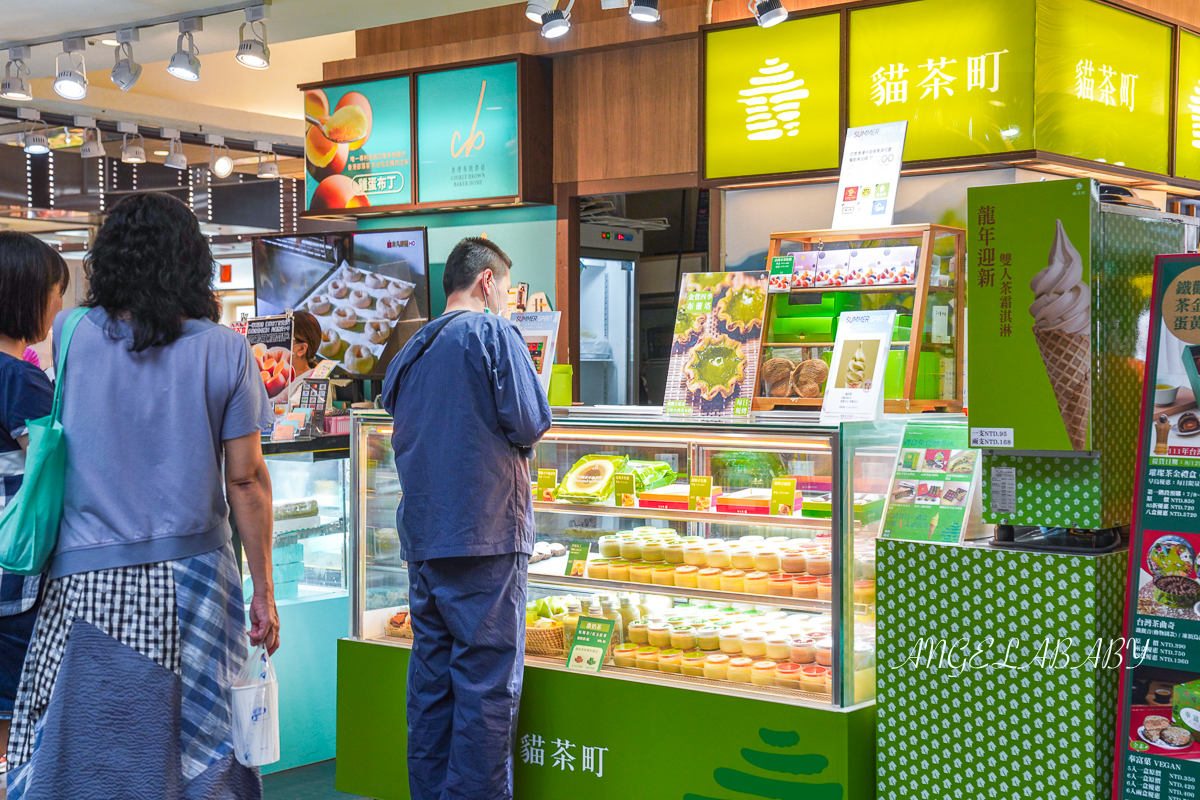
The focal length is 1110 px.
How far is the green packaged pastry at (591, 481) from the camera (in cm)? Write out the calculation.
Edges: (555, 500), (626, 456)
Real span: about 30.2 cm
Span in pixels = sqrt((626 - 555)^2 + (500 - 456)^2) = 84 px
Depth = focal length * real span / span in pixels = 1110 * 30.2 / 84 = 399.1 cm
